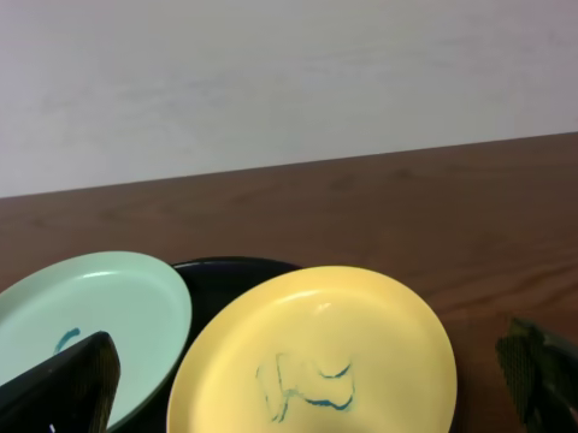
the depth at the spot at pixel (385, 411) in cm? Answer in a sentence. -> The estimated depth of the spot at pixel (385, 411) from the camera is 23.4cm.
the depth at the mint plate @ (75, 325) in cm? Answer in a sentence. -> The estimated depth of the mint plate @ (75, 325) from the camera is 33.6cm.
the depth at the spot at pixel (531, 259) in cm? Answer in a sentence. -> The estimated depth of the spot at pixel (531, 259) from the camera is 35.4cm.
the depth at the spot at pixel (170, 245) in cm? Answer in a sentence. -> The estimated depth of the spot at pixel (170, 245) from the camera is 46.4cm.
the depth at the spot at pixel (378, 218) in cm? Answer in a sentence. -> The estimated depth of the spot at pixel (378, 218) from the camera is 45.0cm.
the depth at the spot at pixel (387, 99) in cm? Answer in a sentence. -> The estimated depth of the spot at pixel (387, 99) from the camera is 56.1cm.
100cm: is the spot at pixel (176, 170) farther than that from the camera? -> No
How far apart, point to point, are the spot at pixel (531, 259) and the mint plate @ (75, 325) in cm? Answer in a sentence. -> The segment joining the spot at pixel (531, 259) and the mint plate @ (75, 325) has a length of 41.1cm.
